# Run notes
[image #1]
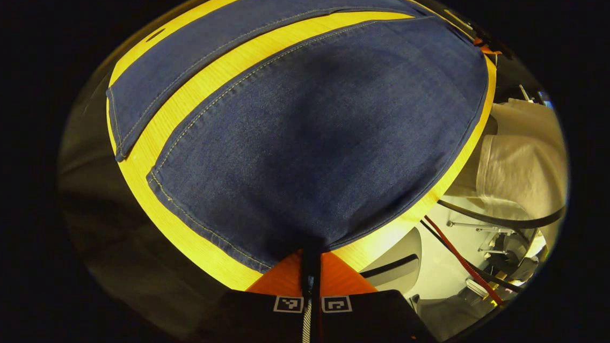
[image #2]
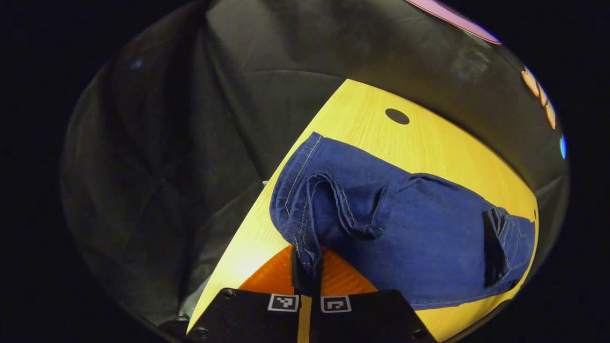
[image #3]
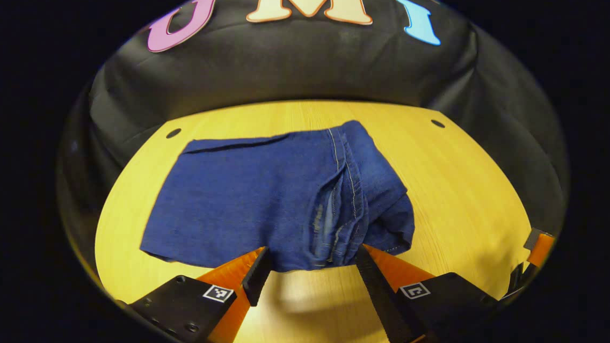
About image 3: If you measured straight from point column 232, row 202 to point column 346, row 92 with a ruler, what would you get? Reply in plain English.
Looks like 43.4 centimetres.

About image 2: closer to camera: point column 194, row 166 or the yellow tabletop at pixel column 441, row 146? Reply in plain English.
The yellow tabletop at pixel column 441, row 146 is the nearer one.

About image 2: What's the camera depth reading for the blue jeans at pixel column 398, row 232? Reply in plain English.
Close to 14.9 centimetres.

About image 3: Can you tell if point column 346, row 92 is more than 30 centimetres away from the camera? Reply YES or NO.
YES.

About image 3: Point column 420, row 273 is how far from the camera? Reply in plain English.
6.7 centimetres from the camera.

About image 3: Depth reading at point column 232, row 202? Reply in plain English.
Close to 19.5 centimetres.

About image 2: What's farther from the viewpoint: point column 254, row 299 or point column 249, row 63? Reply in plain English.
Point column 249, row 63 is further.

